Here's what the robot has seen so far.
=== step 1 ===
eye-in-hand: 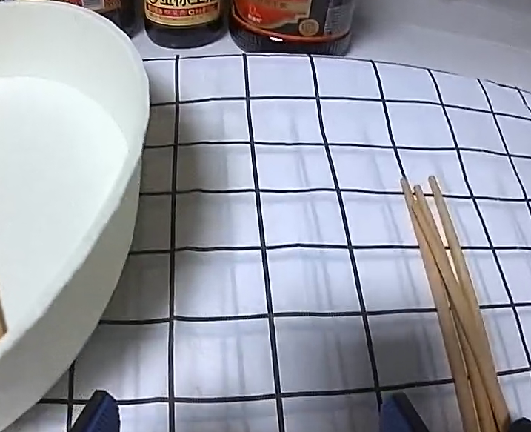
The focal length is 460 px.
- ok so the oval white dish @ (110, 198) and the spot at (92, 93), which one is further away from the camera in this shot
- Looking at the oval white dish @ (110, 198) and the spot at (92, 93), the one further back is the spot at (92, 93).
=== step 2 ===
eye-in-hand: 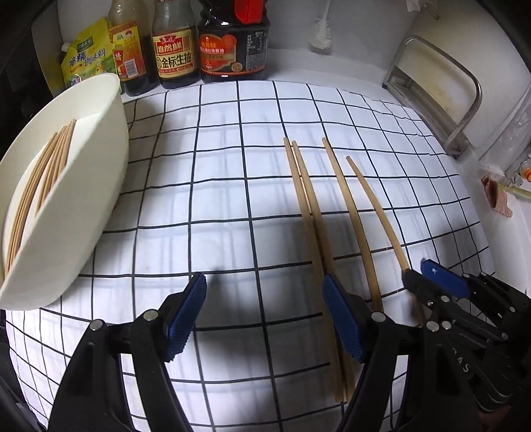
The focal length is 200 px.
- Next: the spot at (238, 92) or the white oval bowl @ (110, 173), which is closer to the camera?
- Looking at the spot at (238, 92) and the white oval bowl @ (110, 173), what sits nearer the lens is the white oval bowl @ (110, 173).
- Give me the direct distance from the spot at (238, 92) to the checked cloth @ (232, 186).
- The distance from the spot at (238, 92) to the checked cloth @ (232, 186) is 13.8 centimetres.
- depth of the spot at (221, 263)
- From where the picture was taken, the spot at (221, 263) is about 14.0 centimetres away.
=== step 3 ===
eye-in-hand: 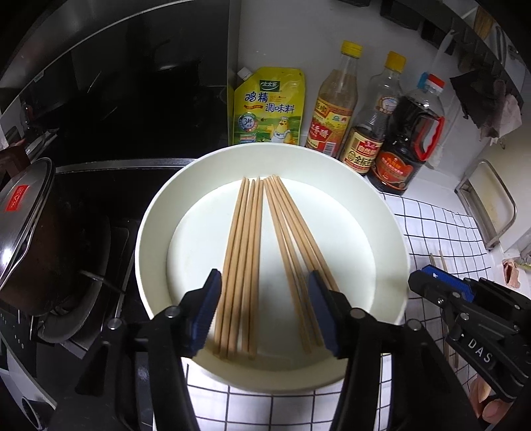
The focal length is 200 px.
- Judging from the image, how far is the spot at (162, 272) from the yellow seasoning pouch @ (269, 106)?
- The Euclidean distance from the spot at (162, 272) to the yellow seasoning pouch @ (269, 106) measures 31.3 centimetres.
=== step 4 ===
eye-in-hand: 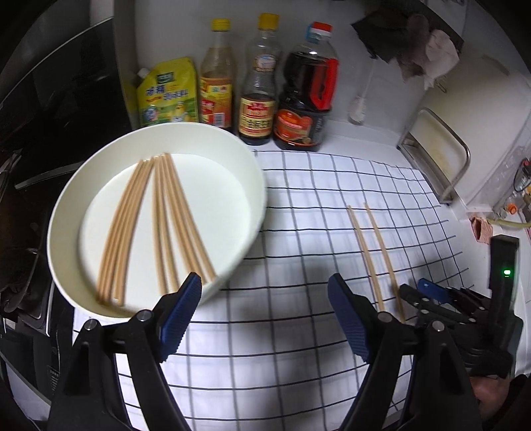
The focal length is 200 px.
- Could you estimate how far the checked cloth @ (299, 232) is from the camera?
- The checked cloth @ (299, 232) is at a depth of 27.7 centimetres.
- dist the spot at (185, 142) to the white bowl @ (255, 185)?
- The segment joining the spot at (185, 142) and the white bowl @ (255, 185) has a length of 15.9 centimetres.
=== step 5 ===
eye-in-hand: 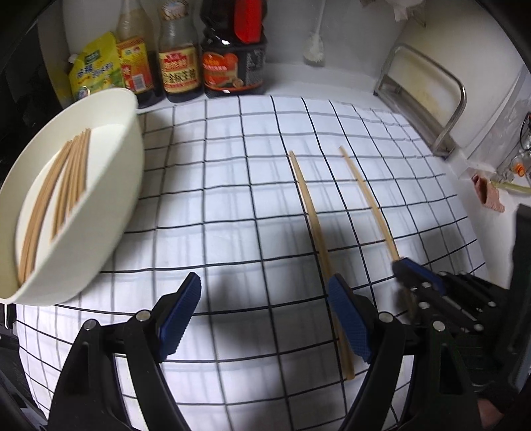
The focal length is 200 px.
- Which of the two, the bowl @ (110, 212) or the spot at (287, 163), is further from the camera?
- Given the bowl @ (110, 212) and the spot at (287, 163), the farther one from the lens is the spot at (287, 163).
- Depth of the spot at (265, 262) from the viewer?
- The camera sees the spot at (265, 262) at a depth of 16.7 centimetres.
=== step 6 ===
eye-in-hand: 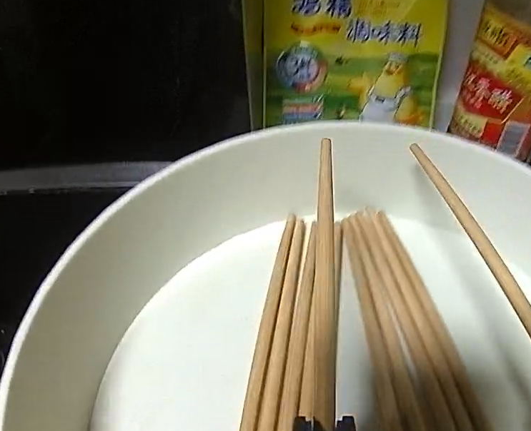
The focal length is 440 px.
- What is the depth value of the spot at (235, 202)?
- The spot at (235, 202) has a depth from the camera of 23.1 centimetres.
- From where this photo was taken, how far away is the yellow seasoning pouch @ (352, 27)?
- In this image, the depth of the yellow seasoning pouch @ (352, 27) is roughly 28.5 centimetres.
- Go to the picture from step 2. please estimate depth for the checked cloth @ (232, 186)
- As far as I can tell, the checked cloth @ (232, 186) is 16.8 centimetres from the camera.
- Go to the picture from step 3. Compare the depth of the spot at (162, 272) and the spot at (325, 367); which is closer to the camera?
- The nearer to the camera, of the spot at (162, 272) and the spot at (325, 367), is the spot at (325, 367).
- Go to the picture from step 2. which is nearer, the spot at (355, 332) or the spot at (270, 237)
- Between the spot at (270, 237) and the spot at (355, 332), the nearer to the camera turns out to be the spot at (355, 332).
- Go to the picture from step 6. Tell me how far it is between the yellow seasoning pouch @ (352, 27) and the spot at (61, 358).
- The vector from the yellow seasoning pouch @ (352, 27) to the spot at (61, 358) has a length of 26.7 centimetres.
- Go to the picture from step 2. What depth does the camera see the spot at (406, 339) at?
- The spot at (406, 339) is at a depth of 6.0 centimetres.
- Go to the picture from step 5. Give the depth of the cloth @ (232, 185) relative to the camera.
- The cloth @ (232, 185) is at a depth of 19.9 centimetres.
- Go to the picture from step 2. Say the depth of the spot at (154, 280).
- The range from the camera to the spot at (154, 280) is 12.8 centimetres.
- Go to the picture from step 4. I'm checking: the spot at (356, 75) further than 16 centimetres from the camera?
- yes
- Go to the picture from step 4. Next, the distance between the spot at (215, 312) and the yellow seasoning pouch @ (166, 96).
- Between the spot at (215, 312) and the yellow seasoning pouch @ (166, 96), the distance is 39.1 centimetres.
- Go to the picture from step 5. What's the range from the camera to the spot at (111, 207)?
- From the lens, the spot at (111, 207) is about 12.4 centimetres away.
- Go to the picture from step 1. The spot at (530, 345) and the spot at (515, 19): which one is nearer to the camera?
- In the comparison between the spot at (530, 345) and the spot at (515, 19), the closer to the camera is the spot at (530, 345).
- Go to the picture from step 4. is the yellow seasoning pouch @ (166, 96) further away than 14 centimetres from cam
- yes
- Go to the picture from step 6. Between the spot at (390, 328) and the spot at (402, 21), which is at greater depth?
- Of the spot at (390, 328) and the spot at (402, 21), the more distant from the viewpoint is the spot at (402, 21).
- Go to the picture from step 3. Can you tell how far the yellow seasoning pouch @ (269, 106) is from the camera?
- The camera sees the yellow seasoning pouch @ (269, 106) at a depth of 32.1 centimetres.
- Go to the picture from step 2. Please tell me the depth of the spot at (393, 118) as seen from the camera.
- The camera's distance to the spot at (393, 118) comes out to 23.7 centimetres.
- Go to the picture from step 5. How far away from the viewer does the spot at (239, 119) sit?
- The spot at (239, 119) has a depth from the camera of 24.4 centimetres.
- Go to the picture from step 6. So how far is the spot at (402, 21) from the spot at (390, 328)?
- As the crow flies, the spot at (402, 21) to the spot at (390, 328) is 21.1 centimetres.
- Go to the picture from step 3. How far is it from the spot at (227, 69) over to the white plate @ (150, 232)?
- A straight line from the spot at (227, 69) to the white plate @ (150, 232) would be 23.5 centimetres long.
